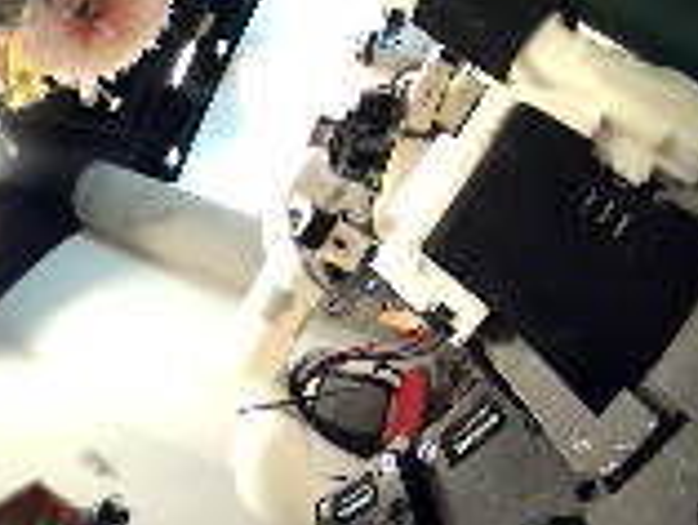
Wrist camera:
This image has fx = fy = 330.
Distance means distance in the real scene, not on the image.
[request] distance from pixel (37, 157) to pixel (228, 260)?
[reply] ~2.11 metres.
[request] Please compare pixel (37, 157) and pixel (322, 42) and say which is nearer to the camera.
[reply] Pixel (37, 157).
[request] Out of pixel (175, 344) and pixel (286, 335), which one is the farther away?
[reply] Pixel (175, 344).
